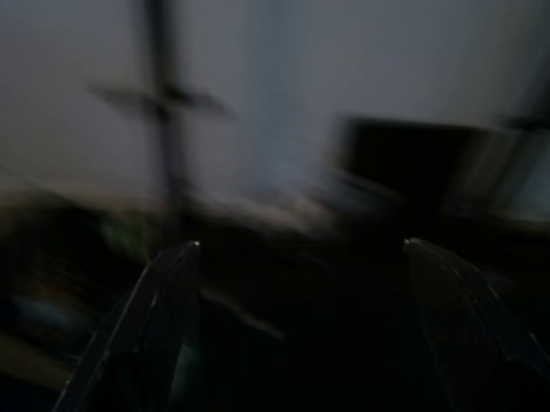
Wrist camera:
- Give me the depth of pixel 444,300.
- 3.4 in
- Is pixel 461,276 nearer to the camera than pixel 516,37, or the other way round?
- pixel 461,276
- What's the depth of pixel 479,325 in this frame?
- 2.8 in
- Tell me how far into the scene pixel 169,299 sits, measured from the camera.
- 3.2 in
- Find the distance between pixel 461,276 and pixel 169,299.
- 2.7 in
